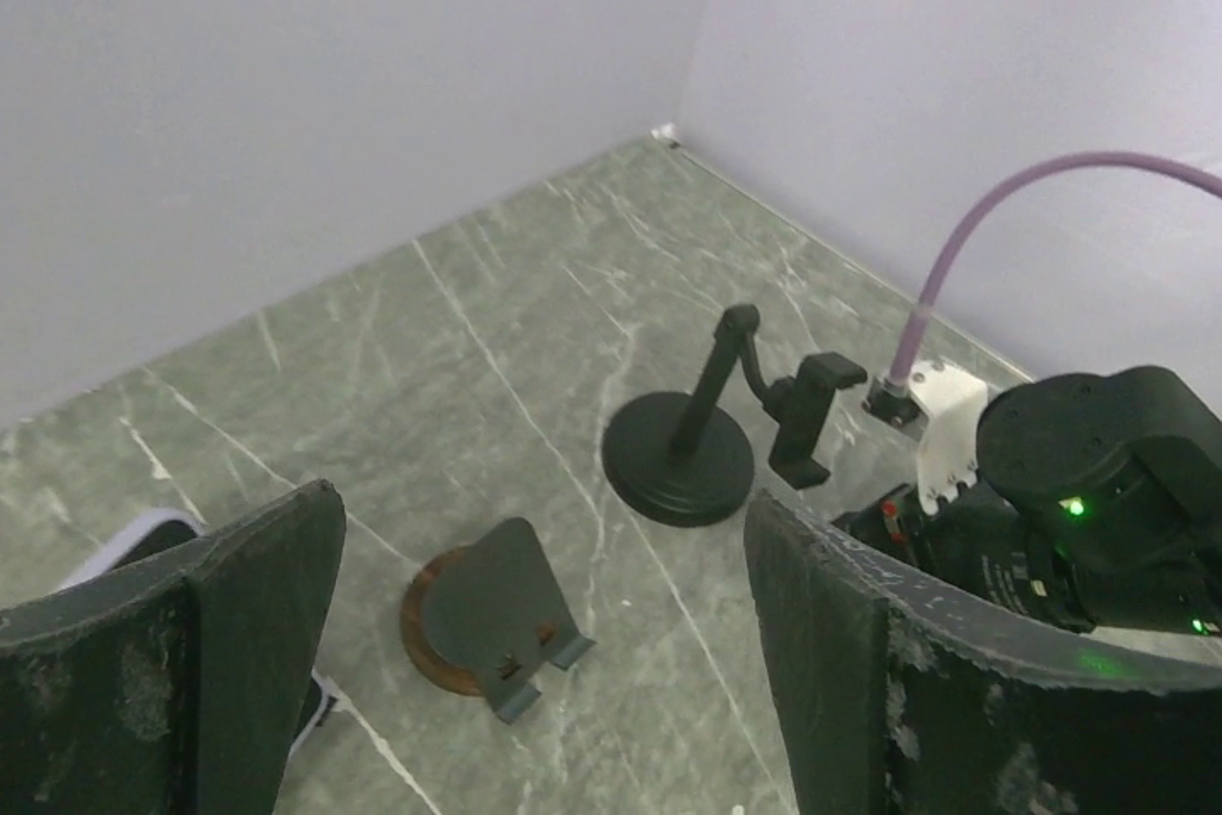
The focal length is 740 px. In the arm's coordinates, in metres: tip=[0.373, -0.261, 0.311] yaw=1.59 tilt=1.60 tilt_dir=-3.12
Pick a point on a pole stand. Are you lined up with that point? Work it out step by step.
Pole stand: at (681, 467)
Where the gripper would land if it went straight down: below the image
Gap right in the image ~ 0.121 m
Gap up in the image ~ 0.224 m
Image right, in the arm's axes = (cos(yaw), sin(yaw)) = (cos(1.59), sin(1.59)) = (-0.019, 1.000)
Image up, in the arm's axes = (-sin(yaw), cos(yaw)) = (-1.000, -0.019)
Move = gap right * image right + gap up * image up = 0.121 * (-0.019, 1.000) + 0.224 * (-1.000, -0.019) = (-0.226, 0.117) m
New position = tip + move = (0.373, -0.261) + (-0.226, 0.117) = (0.147, -0.144) m
Length of the move = sqrt((-0.226)**2 + 0.117**2) = 0.254 m
Lined up (within 0.02 m)? 0.254 >= 0.02, so no
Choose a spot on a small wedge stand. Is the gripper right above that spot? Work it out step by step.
Small wedge stand: at (508, 612)
Where the gripper would land if it went straight down: below the image
Gap right in the image ~ 0.006 m
Gap up in the image ~ 0.094 m
Image right, in the arm's axes = (cos(yaw), sin(yaw)) = (cos(1.59), sin(1.59)) = (-0.019, 1.000)
Image up, in the arm's axes = (-sin(yaw), cos(yaw)) = (-1.000, -0.019)
Move = gap right * image right + gap up * image up = 0.006 * (-0.019, 1.000) + 0.094 * (-1.000, -0.019) = (-0.094, 0.004) m
New position = tip + move = (0.373, -0.261) + (-0.094, 0.004) = (0.279, -0.257) m
Length of the move = sqrt((-0.094)**2 + 0.004**2) = 0.094 m
Lined up (within 0.02 m)? 0.094 >= 0.02, so no
